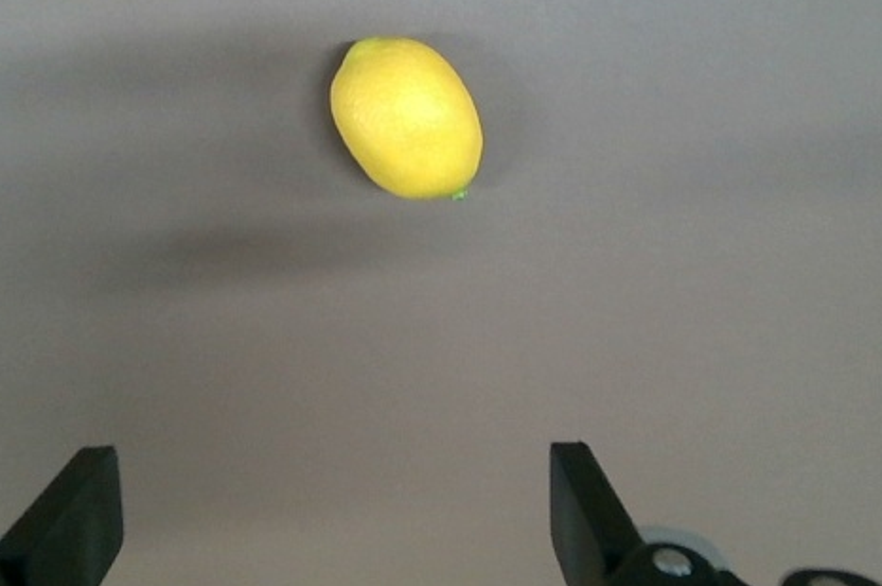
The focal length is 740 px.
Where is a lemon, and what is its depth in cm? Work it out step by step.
Pixel: (404, 110)
Endpoints: (405, 38), (405, 197)
Size in pixels = 197 − 38 = 159 px
Actual size ≈ 7.5 cm
Depth = focal length × actual size / size in pixels = 740 × 7.5 / 159 = 34.9 cm
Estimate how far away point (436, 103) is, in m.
0.34
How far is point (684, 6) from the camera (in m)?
0.38
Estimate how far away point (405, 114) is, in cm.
33.3
